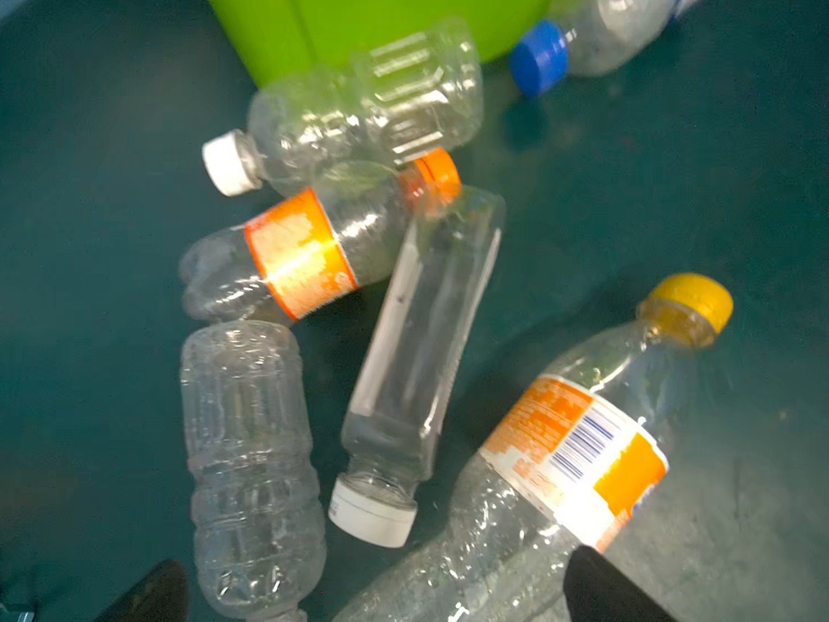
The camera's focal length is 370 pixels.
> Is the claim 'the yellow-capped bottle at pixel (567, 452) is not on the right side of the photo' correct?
no
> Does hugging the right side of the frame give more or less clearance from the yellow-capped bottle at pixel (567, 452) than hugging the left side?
less
